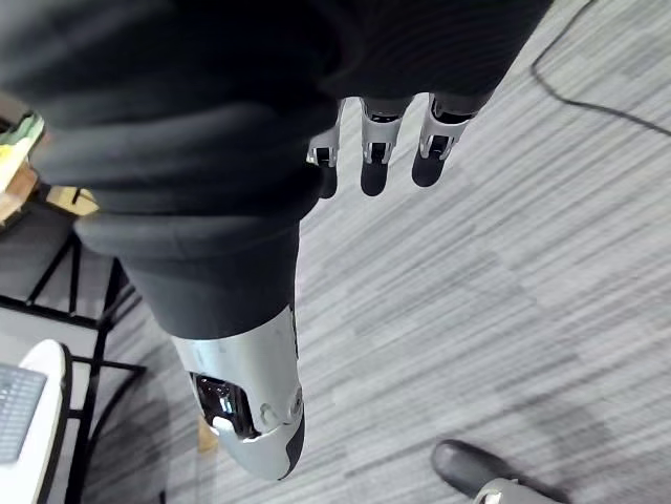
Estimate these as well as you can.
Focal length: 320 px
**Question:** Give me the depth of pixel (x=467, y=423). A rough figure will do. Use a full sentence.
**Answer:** The estimated depth of pixel (x=467, y=423) from the camera is 0.59 metres.

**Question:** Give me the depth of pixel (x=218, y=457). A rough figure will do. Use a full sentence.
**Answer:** The estimated depth of pixel (x=218, y=457) from the camera is 0.92 metres.

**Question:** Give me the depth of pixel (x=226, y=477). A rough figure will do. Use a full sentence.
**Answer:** The estimated depth of pixel (x=226, y=477) from the camera is 0.88 metres.

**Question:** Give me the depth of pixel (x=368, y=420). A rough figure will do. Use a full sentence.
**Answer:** The estimated depth of pixel (x=368, y=420) from the camera is 0.70 metres.

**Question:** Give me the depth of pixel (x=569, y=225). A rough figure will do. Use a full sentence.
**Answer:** The estimated depth of pixel (x=569, y=225) from the camera is 0.62 metres.

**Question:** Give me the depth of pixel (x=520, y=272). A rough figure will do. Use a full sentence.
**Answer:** The estimated depth of pixel (x=520, y=272) from the camera is 0.64 metres.

